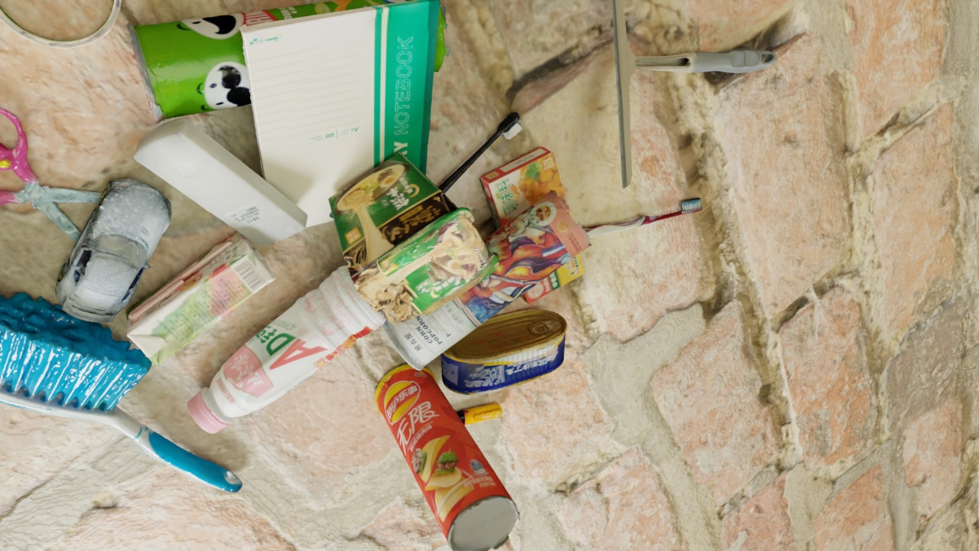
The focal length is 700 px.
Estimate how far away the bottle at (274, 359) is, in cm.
65.9
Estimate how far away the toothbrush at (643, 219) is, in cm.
82.1
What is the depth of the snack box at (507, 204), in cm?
75.1
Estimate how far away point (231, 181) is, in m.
0.552
